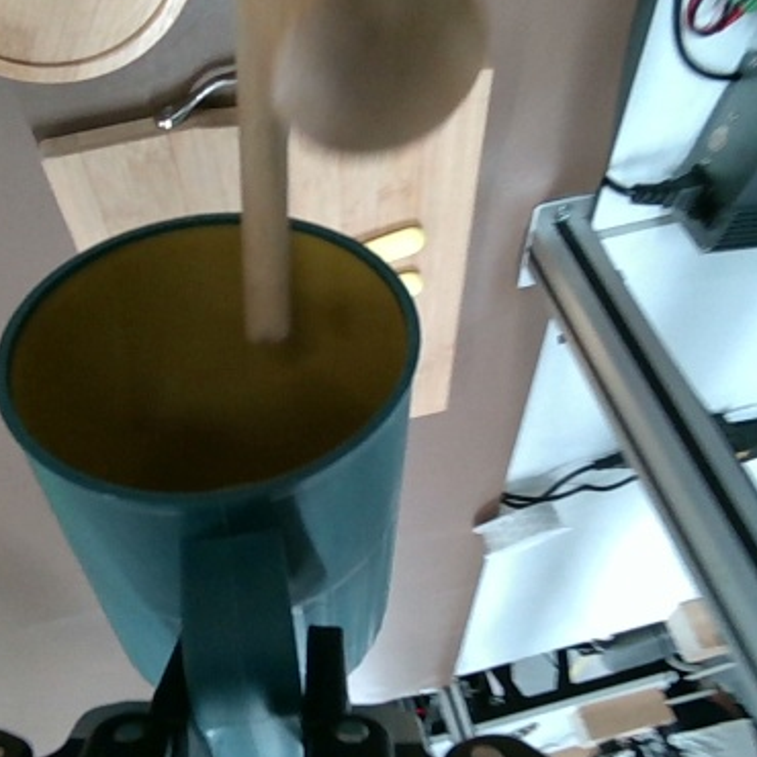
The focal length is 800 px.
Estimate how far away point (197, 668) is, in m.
0.13
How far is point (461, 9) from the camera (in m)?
0.08
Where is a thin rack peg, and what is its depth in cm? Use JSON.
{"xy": [266, 211], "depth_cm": 16.0}
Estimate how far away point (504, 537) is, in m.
0.92
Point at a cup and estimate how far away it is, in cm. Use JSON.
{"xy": [162, 518], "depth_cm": 13.5}
